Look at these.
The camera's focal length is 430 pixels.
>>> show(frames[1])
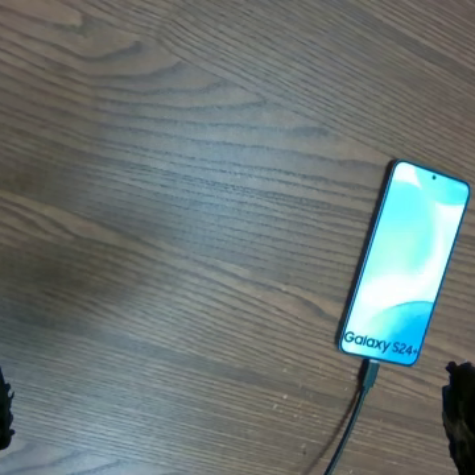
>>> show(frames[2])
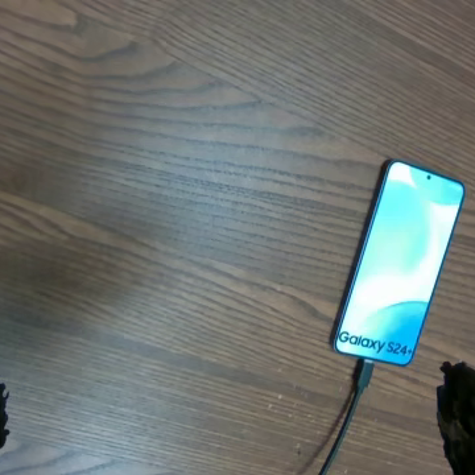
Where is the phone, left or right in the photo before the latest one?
right

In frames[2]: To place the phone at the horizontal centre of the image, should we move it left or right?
left

